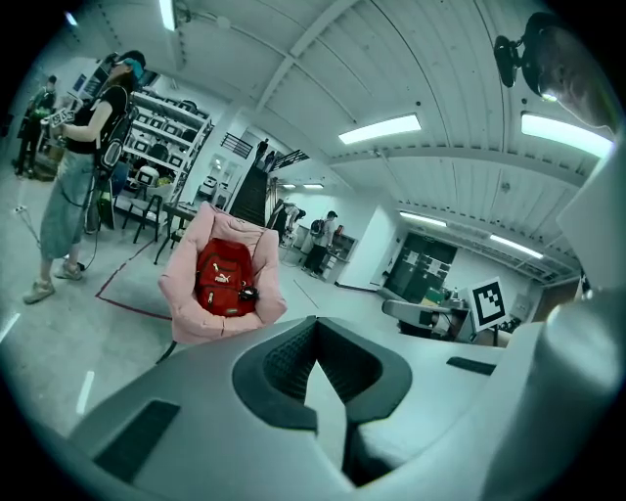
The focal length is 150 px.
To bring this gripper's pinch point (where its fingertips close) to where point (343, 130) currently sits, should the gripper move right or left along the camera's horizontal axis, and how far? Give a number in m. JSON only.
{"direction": "right", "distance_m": 0.541}

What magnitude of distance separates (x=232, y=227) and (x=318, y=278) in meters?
3.149

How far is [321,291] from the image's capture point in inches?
123.09

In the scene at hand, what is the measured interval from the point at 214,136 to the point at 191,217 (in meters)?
2.030

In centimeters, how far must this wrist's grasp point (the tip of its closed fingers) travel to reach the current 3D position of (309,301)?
245.2

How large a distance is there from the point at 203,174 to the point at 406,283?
6.462 m

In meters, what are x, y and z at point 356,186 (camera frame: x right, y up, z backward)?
(1.291, 1.897, -4.189)

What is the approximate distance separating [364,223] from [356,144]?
1937 mm

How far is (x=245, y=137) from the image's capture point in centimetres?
452.7

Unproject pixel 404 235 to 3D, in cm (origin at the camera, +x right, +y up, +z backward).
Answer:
(340.5, 51.3, -504.7)

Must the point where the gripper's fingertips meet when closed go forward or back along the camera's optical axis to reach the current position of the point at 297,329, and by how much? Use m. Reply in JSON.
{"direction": "back", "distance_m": 0.020}

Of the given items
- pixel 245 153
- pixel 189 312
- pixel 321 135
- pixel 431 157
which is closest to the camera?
pixel 189 312

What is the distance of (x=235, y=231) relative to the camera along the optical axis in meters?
1.010

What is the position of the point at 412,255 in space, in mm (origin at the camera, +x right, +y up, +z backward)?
(3586, -254, -4813)

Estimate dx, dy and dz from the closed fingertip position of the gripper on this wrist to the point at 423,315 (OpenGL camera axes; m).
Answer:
(0.156, -0.047, -0.071)

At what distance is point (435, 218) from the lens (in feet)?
9.393

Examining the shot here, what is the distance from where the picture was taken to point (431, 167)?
1.958 metres

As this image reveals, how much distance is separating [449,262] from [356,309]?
12.524 ft

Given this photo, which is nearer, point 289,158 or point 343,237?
point 343,237

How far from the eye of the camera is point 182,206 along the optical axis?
1275 mm

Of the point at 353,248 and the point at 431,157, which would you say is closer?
the point at 431,157

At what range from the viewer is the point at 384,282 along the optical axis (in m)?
5.281

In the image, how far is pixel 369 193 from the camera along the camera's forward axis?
3.859 metres

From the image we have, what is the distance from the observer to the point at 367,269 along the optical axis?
434.2 centimetres

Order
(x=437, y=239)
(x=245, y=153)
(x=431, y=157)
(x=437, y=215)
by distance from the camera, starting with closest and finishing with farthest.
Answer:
1. (x=431, y=157)
2. (x=437, y=215)
3. (x=437, y=239)
4. (x=245, y=153)

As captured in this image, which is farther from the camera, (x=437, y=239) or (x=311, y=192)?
(x=311, y=192)

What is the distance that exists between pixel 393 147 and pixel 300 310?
3.059 meters
